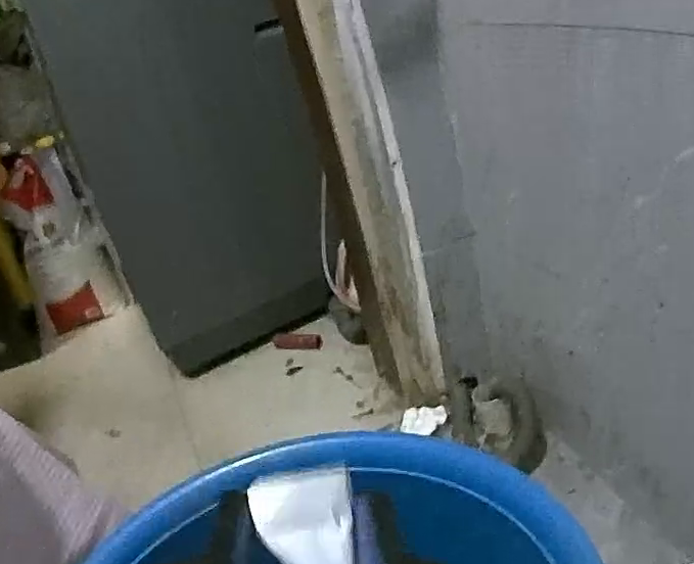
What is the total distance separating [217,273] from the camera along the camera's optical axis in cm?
117.4

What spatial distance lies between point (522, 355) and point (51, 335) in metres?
1.268

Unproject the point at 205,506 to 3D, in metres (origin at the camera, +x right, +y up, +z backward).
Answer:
(-0.076, -0.122, -0.322)

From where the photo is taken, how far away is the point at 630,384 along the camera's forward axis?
653 mm

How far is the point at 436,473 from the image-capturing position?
0.301 meters

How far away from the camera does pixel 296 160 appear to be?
116.2 cm

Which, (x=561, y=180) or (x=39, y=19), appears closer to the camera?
(x=561, y=180)

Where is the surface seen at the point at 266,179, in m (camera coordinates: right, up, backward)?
(-0.147, 0.191, -1.147)

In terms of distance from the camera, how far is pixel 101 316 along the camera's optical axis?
1.608m

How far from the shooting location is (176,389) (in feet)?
4.026

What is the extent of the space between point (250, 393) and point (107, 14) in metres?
0.731

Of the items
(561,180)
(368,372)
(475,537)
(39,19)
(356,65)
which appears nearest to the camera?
(475,537)

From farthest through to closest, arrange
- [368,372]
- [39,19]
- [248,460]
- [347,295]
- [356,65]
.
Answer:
[347,295] > [368,372] > [39,19] > [356,65] > [248,460]

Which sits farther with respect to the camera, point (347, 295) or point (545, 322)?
point (347, 295)

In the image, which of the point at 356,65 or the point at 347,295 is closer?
the point at 356,65

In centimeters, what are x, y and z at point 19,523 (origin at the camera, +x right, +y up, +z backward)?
(-18.3, -13.3, -30.0)

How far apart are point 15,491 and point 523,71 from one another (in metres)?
0.607

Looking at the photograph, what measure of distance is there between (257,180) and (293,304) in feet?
0.896

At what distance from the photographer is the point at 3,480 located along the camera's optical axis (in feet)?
0.998

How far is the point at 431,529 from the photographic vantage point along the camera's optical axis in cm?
31.0

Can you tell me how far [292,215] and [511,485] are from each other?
96.5cm

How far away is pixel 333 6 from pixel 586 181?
364 millimetres

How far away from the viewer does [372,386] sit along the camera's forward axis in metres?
1.072
